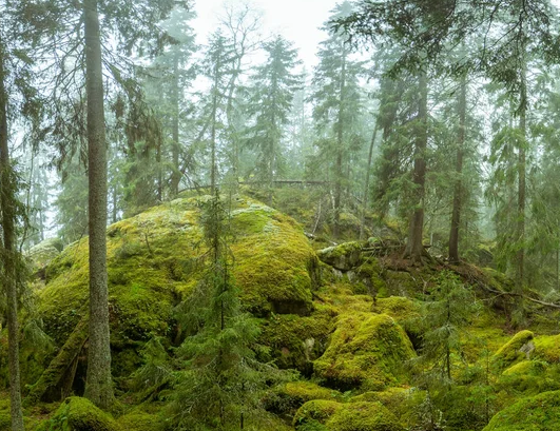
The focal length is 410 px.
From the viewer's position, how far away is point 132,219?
45.4 ft

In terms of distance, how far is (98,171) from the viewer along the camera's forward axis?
849 centimetres

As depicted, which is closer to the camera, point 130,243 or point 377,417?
point 377,417

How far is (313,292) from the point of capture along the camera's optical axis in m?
11.8

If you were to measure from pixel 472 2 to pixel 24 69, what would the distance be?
25.3 feet

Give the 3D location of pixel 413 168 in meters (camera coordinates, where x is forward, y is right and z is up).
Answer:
(16.08, 5.27, 1.87)

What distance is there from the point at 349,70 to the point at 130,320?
1839 cm

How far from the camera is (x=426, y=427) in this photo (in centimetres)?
584

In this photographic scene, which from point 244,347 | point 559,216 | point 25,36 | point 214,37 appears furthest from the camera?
point 214,37

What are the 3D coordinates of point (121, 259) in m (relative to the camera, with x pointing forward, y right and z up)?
(11.57, -4.51, -1.26)

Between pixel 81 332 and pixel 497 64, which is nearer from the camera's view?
pixel 497 64

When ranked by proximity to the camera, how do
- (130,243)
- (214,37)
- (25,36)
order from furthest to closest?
(214,37) > (130,243) > (25,36)

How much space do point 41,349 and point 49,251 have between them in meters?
13.1

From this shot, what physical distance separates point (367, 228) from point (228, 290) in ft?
58.5

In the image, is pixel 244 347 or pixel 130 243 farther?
pixel 130 243

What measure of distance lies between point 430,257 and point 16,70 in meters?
14.9

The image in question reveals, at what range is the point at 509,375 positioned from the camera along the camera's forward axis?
19.6 feet

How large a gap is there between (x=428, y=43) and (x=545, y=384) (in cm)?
517

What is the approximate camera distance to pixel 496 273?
17.3 m

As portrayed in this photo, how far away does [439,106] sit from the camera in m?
18.5

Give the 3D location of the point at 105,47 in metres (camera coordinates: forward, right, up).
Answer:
(8.87, -3.82, 3.68)

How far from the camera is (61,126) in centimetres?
901

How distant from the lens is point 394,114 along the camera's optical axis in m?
16.9
